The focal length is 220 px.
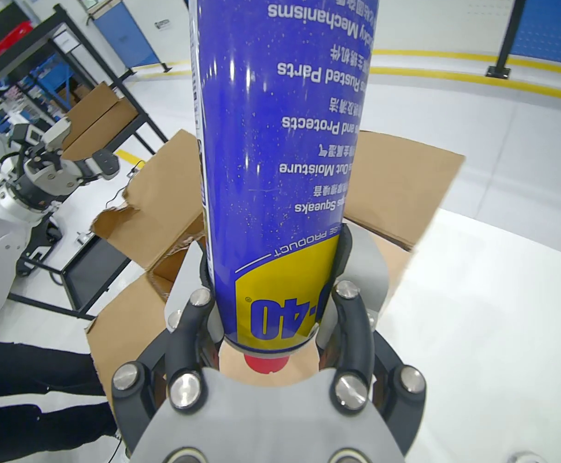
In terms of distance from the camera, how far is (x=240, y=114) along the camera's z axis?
0.211 feet

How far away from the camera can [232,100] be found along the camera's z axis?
64 millimetres

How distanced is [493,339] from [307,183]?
16.44 inches

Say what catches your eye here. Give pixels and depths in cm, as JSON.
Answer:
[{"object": "box", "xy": [395, 189], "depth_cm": 26.9}, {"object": "spray can", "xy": [284, 148], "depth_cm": 6.7}]

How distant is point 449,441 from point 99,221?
575 mm

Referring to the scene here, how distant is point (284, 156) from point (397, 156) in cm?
26.7

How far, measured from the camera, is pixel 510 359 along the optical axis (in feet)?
0.940

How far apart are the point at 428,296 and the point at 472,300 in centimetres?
6.2

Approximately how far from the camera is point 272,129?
0.065 meters

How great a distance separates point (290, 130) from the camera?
0.065 m

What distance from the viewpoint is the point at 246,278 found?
0.084m

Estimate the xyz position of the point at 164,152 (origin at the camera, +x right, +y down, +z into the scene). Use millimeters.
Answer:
(-200, -130, 377)

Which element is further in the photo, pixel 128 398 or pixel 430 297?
pixel 430 297

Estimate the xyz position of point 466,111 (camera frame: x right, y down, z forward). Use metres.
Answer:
(1.154, -0.740, 1.312)

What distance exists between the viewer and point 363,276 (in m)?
0.082

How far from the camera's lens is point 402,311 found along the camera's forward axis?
0.362m

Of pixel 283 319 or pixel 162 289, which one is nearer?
pixel 283 319

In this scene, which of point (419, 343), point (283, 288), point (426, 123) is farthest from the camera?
point (426, 123)
